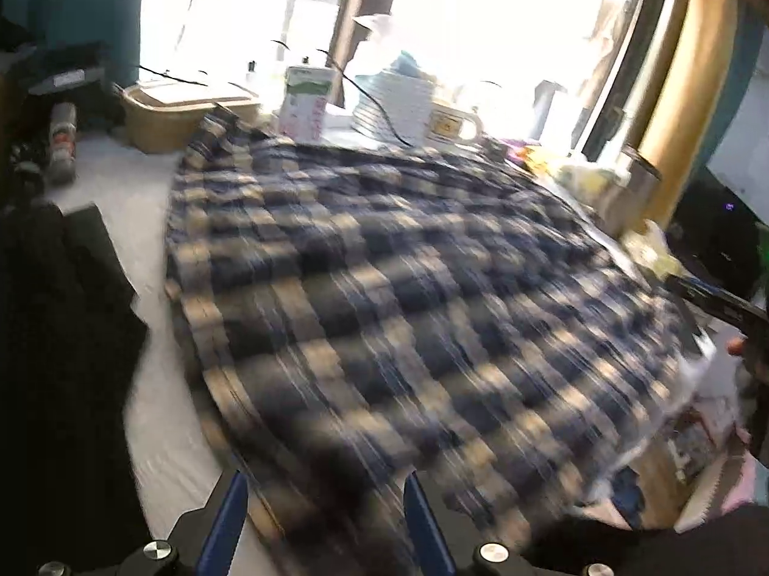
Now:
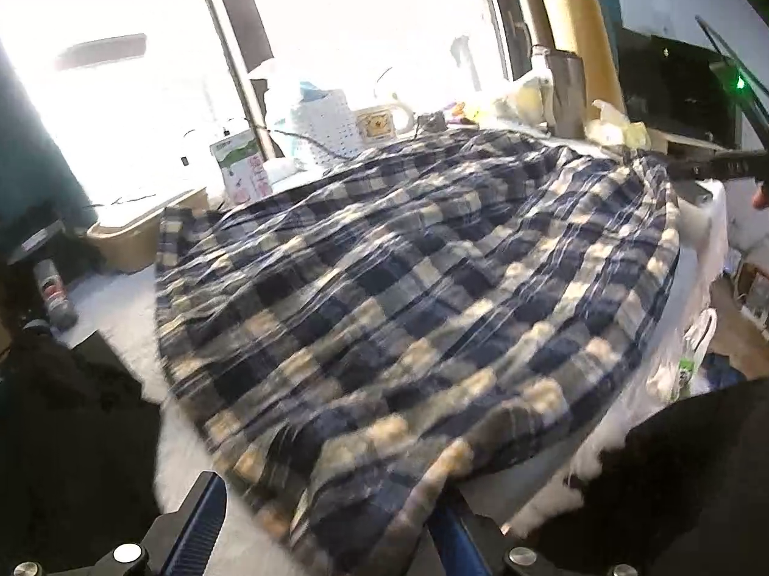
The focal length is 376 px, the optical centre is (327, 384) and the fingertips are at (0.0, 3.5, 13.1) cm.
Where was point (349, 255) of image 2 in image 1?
[397, 262]
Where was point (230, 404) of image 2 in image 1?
[237, 365]
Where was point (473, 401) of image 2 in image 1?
[470, 469]
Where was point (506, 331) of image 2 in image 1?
[512, 411]
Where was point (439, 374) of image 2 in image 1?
[455, 432]
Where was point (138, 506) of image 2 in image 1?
[109, 452]
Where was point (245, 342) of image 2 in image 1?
[271, 310]
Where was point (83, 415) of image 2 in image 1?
[71, 316]
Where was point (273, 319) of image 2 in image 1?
[303, 294]
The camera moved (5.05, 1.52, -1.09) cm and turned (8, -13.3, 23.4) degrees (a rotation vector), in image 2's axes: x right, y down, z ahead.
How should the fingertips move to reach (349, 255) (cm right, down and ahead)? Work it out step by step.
Same point in image 1: (397, 262)
Lens distortion: small
With the camera's turn undone = (397, 262) rotated by (-8, 13.3, -23.4) degrees = (439, 276)
Disparity in x = 439 - 349 = 90 px
Pixels from centre = 439 - 327 = 112 px
Depth = (focal length * move right - pixels from centre * move ahead) / disparity = (376 * 5.05 - 112 * (-1.09)) / 90 = (1898.8 - (-122.08)) / 90 = 2020.88 / 90 = 22.5 cm
Right of the camera ~ 1.4 cm
Down from the camera ~ -8.0 cm
Offset = (right, down, depth) - fingertips = (1.4, -8.0, 22.5) - (0.0, 3.5, 13.1) = (1.4, -11.5, 9.4) cm
Between the fingers? no
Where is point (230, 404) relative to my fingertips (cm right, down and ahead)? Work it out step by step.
Same point in image 1: (237, 365)
Lens distortion: small
With the camera's turn undone = (237, 365) rotated by (-8, 13.3, -23.4) degrees = (334, 435)
Disparity in x = 334 - 230 = 104 px
Pixels from centre = 334 - 327 = 7 px
Depth = (focal length * move right - pixels from centre * move ahead) / disparity = (376 * 5.05 - 7 * (-1.09)) / 104 = (1898.8 - (-7.63)) / 104 = 1906.43 / 104 = 18.3 cm
Right of the camera = (x - centre x) * depth / focal length = (230 - 327) * 18.3 / 376 = -4.7 cm
Down from the camera = (y - centre y) * depth / focal length = (404 - 384) * 18.3 / 376 = 1.0 cm
Offset = (right, down, depth) - fingertips = (-4.7, 1.0, 18.3) - (0.0, 3.5, 13.1) = (-4.7, -2.5, 5.2) cm
Between the fingers? no
